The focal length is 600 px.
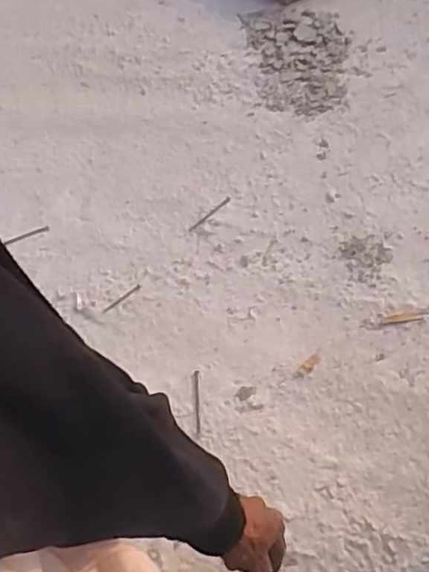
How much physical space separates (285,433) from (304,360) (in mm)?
124

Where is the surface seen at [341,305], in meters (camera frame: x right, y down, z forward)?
(0.212, 0.033, 0.992)

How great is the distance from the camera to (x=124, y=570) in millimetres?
412

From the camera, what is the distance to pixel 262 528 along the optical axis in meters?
0.601

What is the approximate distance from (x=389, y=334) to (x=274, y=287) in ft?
0.690

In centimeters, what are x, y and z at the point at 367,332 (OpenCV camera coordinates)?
(24.8, 7.6, 96.0)

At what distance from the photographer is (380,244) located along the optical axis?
3.471 feet

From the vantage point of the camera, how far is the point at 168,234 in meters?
1.136

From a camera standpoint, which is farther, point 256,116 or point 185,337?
point 256,116

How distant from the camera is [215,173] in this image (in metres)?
1.216

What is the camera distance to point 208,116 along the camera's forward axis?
132.7 centimetres

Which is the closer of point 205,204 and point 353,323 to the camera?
point 353,323

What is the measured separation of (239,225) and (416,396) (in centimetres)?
44.6

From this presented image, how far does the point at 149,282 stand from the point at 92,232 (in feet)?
0.631

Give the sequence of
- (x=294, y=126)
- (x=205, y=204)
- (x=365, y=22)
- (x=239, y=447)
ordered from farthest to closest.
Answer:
1. (x=365, y=22)
2. (x=294, y=126)
3. (x=205, y=204)
4. (x=239, y=447)

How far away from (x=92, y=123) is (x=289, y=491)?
0.963m

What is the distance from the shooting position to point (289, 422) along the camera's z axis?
882 millimetres

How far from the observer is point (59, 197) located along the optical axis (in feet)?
4.049

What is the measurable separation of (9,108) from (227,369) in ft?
3.109

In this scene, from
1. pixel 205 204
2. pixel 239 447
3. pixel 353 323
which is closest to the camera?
pixel 239 447

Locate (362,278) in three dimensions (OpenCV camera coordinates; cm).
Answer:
(25.6, -1.2, 102.1)

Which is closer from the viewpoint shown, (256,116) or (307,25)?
(256,116)

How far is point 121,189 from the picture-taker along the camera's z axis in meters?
1.232
